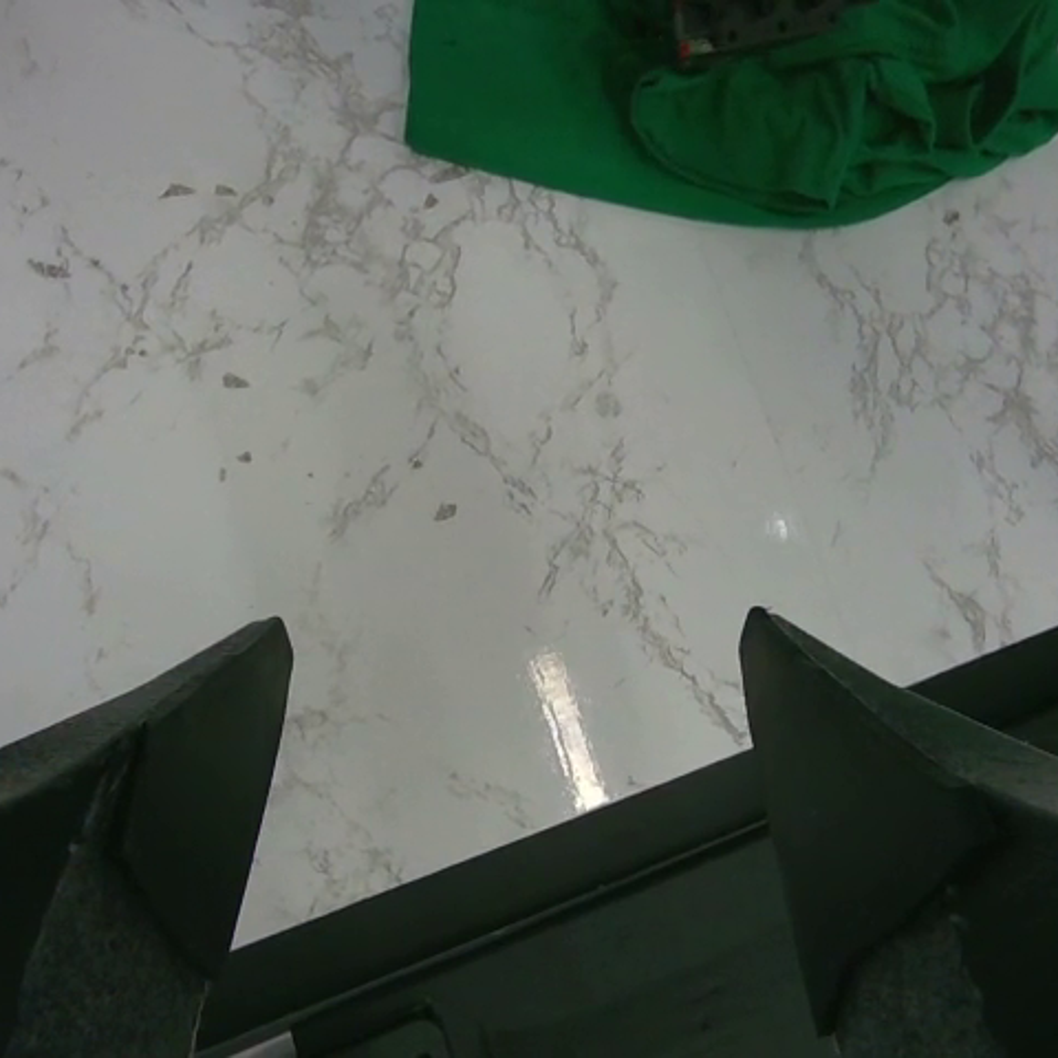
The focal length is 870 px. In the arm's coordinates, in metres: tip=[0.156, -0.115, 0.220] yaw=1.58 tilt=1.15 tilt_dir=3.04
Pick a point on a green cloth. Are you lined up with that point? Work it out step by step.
Green cloth: pixel (840, 126)
Going straight down, the gripper lands at: (392, 708)
Offset right in the picture ~ 0.203 m
Offset up in the picture ~ 0.277 m
Picture right, in the arm's axes = (cos(yaw), sin(yaw)) = (cos(1.58), sin(1.58)) = (-0.009, 1.000)
Picture up, in the arm's axes = (-sin(yaw), cos(yaw)) = (-1.000, -0.009)
Move = offset right * picture right + offset up * picture up = 0.203 * (-0.009, 1.000) + 0.277 * (-1.000, -0.009) = (-0.279, 0.201) m
Goal = tip + move = (0.156, -0.115) + (-0.279, 0.201) = (-0.123, 0.086) m
Length of the move = sqrt((-0.279)**2 + 0.201**2) = 0.344 m
Lined up (within 0.02 m)? 0.344 >= 0.02, so no
